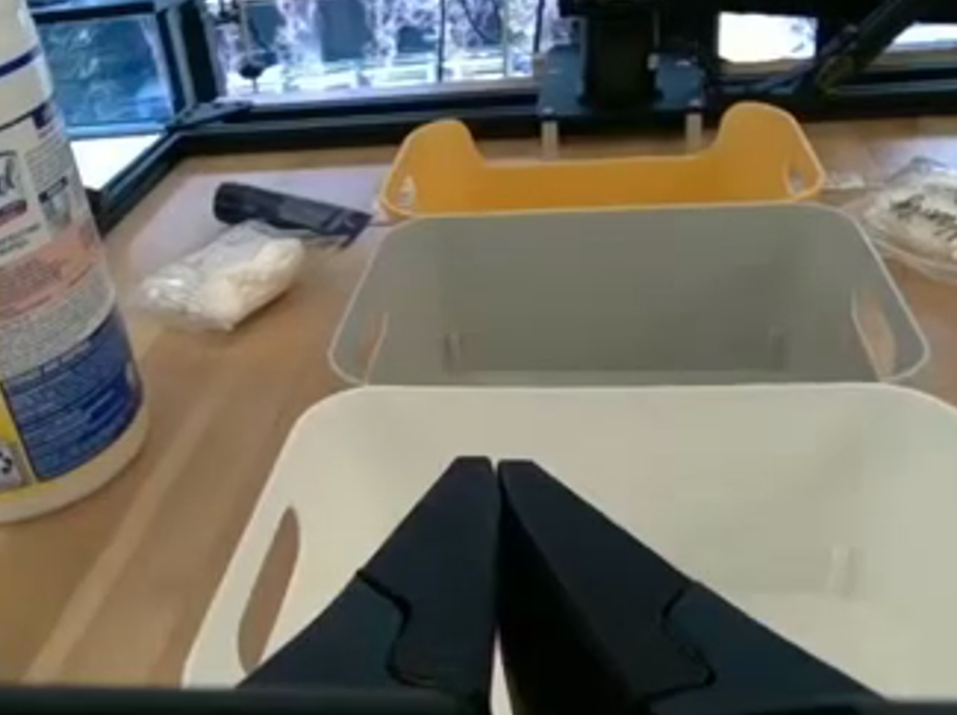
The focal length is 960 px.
To set a cup down as far from the white tray at (814, 495) as possible, which side of the image should it go on, left or right?
Left.
Would the horizontal pixel coordinate of the centre be larger than that of the white tray at (814, 495)?
No.
